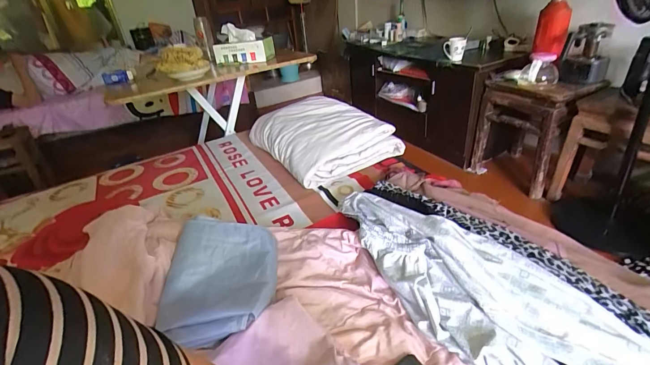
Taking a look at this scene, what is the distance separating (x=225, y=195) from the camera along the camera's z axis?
1085 mm

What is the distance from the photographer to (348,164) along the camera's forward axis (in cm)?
110.3

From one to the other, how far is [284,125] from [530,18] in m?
1.78

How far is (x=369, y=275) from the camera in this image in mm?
697

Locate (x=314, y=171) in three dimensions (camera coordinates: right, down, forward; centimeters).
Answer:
(-3.2, -3.4, 104.6)

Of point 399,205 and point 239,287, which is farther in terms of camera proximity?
point 399,205

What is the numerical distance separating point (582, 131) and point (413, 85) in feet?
3.94

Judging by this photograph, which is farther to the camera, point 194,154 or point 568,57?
point 568,57

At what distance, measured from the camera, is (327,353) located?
1.725 ft

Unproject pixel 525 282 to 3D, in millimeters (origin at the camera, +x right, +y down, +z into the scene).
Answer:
(349, 174, 591)

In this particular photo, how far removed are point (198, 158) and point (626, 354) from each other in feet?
4.28

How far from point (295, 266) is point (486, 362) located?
0.38 meters

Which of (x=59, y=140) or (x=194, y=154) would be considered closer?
(x=194, y=154)

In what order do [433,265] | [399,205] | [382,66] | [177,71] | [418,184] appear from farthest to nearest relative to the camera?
1. [382,66]
2. [177,71]
3. [418,184]
4. [399,205]
5. [433,265]

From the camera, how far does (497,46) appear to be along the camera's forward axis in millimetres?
2358

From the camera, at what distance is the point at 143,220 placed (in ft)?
2.54

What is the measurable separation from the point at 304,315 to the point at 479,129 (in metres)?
1.82

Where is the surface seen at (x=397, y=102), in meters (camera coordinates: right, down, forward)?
(0.587, -0.649, 2.754)

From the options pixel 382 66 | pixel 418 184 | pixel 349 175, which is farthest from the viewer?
pixel 382 66

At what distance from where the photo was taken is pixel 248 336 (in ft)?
1.85

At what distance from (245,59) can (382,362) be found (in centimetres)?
126.0

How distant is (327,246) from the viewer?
77.1 centimetres

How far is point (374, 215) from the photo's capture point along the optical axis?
0.79 m
